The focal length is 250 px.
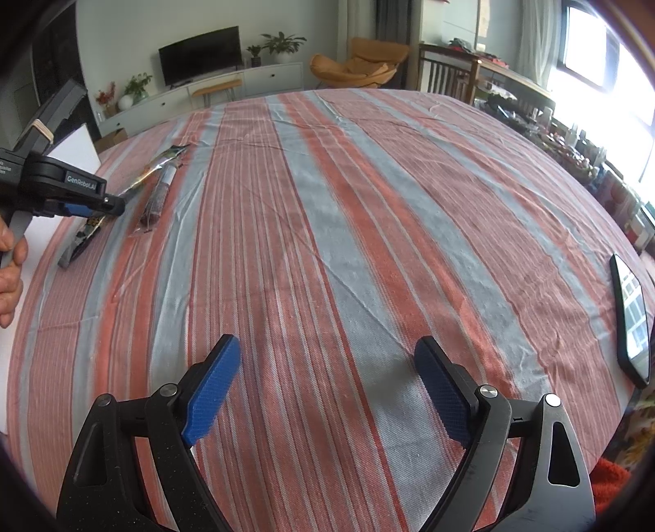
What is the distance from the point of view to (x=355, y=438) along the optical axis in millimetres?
91

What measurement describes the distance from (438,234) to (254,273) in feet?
0.423

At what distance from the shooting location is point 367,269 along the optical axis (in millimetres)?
149

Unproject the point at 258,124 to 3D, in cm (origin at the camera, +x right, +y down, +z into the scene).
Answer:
(-9.6, -21.4, 31.6)

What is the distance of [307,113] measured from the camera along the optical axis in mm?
342

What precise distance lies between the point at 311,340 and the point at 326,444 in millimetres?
52

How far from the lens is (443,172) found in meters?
0.225

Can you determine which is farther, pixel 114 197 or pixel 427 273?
pixel 114 197

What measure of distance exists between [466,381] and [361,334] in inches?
2.35

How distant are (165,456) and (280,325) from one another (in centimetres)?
9.0

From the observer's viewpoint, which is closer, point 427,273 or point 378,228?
point 427,273

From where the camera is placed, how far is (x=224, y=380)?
0.092 metres

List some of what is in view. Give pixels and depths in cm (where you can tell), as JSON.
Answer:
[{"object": "bright window", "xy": [598, 53]}, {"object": "orange lounge chair", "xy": [356, 68], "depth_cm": 161.2}, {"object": "phone", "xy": [631, 315]}, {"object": "dark television", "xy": [199, 55]}, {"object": "long white cabinet", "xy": [262, 81], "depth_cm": 198.9}]

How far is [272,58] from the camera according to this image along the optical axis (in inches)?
74.70

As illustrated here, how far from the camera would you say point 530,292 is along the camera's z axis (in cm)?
13.3

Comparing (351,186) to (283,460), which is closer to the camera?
(283,460)

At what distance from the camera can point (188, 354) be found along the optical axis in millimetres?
116

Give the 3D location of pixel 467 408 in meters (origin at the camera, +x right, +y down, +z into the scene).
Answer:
(0.045, 0.043, 0.061)
